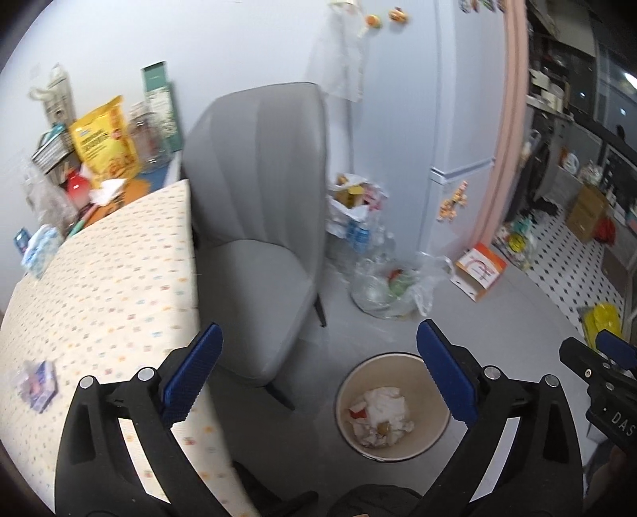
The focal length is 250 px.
What's the distance from my viewpoint to the surface at 279,427?
(A) 326.1 cm
(B) 33.6 cm
(C) 71.7 cm
(D) 153.0 cm
(C)

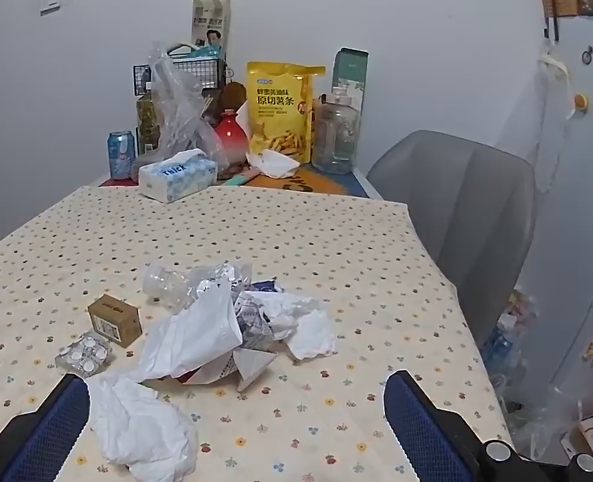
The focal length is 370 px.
What's the distance from my viewpoint to the surface at 9,272?
(A) 38.9 cm
(B) 75.6 cm
(A)

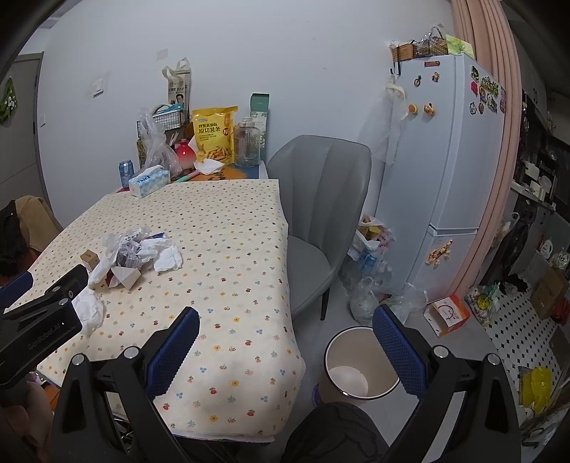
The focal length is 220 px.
What's the distance from my viewpoint to the surface at 256,431?
(A) 3.1 cm
(B) 6.8 cm
(C) 14.8 cm
(C)

